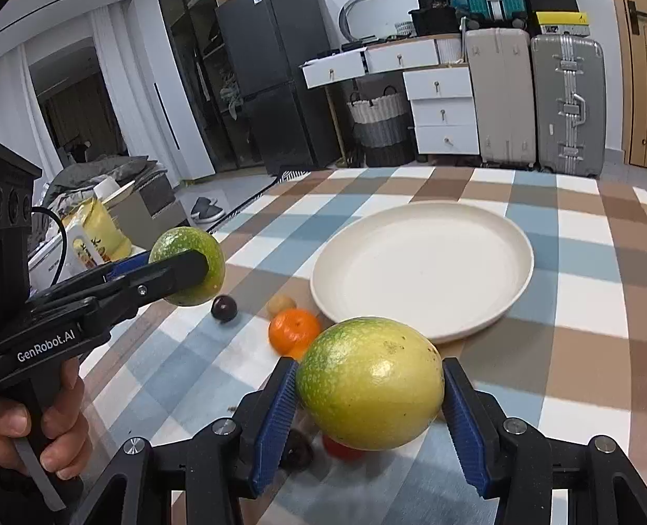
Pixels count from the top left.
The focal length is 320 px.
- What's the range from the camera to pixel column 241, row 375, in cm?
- 27.2 centimetres
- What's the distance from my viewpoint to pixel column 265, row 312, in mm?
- 335 millimetres
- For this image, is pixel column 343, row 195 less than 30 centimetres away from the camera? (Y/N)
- N
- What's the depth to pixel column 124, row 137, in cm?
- 296.0 centimetres
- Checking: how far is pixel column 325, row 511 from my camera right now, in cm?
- 15.4 centimetres
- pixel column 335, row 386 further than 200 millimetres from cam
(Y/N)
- N
